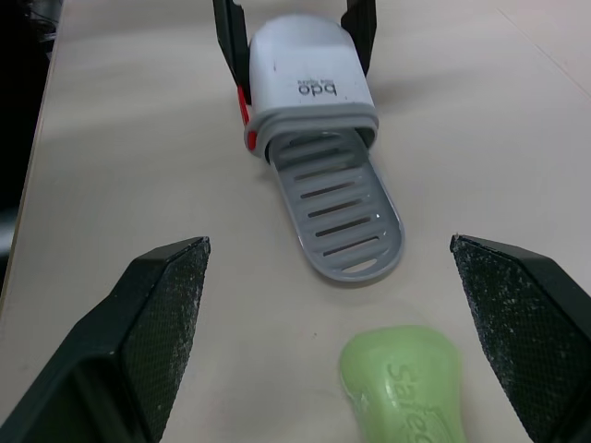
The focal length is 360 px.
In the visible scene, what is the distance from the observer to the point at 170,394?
73mm

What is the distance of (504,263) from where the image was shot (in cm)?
7.7

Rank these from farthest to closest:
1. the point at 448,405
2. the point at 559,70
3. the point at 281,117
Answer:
the point at 559,70
the point at 281,117
the point at 448,405

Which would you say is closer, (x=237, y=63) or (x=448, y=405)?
(x=448, y=405)

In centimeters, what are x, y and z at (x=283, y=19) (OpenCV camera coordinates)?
(-0.9, -12.1, 21.3)

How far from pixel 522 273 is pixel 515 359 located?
0.060 feet

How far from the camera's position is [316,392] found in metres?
0.152

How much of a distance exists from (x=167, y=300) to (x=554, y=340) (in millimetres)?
72

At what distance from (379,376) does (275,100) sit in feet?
0.449

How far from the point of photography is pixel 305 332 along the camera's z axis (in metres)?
0.169

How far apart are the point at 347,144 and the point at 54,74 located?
288mm

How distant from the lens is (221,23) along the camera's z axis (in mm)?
198

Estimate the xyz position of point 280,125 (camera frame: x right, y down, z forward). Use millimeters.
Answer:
(-9, -50, 186)

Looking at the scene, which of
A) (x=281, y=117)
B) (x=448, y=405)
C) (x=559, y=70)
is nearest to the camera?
(x=448, y=405)

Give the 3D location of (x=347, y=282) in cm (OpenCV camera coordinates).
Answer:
(2.6, 3.1, 18.6)

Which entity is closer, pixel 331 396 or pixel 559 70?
pixel 331 396

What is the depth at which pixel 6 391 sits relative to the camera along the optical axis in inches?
6.35

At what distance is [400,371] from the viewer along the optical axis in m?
0.139

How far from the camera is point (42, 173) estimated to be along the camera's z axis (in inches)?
9.81

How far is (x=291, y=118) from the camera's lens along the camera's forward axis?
7.25 inches

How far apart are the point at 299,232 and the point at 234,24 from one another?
0.120m

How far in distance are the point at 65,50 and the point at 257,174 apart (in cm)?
27.4

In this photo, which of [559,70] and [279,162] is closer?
[279,162]
